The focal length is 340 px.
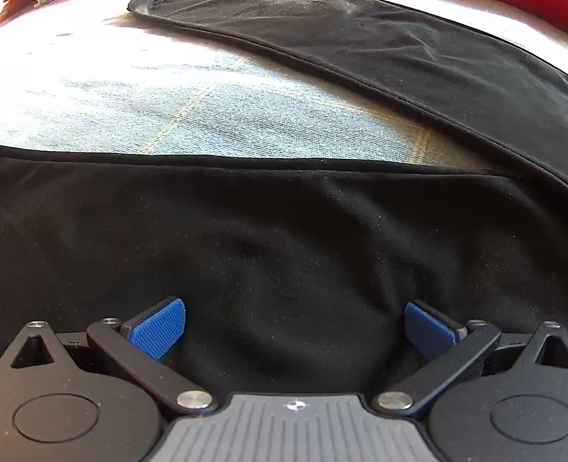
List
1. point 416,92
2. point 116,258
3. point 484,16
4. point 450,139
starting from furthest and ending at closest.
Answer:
point 484,16 → point 416,92 → point 450,139 → point 116,258

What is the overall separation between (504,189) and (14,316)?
284mm

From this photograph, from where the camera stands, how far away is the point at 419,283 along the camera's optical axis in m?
0.15

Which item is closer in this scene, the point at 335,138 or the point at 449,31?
the point at 335,138

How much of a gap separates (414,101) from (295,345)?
0.18 meters

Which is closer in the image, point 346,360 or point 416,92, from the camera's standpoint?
point 346,360

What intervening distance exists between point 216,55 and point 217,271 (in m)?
0.22

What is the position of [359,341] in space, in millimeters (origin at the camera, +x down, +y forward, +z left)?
(46, 135, -31)

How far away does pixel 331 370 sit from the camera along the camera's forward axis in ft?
0.42

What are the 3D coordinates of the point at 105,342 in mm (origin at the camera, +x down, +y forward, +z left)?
(29, 77, 47)

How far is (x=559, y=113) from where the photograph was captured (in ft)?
0.70

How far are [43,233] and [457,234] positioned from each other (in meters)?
0.24

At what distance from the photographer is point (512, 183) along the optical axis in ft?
0.53

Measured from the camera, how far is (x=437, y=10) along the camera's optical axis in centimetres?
35.9

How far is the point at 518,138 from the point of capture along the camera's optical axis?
0.638 ft

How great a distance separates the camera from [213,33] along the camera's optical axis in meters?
0.30

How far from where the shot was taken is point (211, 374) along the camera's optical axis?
0.426 feet

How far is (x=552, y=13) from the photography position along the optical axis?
37.9 centimetres

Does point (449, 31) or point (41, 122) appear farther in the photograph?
point (449, 31)

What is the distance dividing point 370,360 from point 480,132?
0.562 feet

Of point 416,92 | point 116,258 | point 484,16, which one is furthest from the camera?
point 484,16

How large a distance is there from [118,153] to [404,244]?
0.18m

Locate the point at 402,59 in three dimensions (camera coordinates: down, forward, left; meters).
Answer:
(-0.151, 0.258, -0.103)
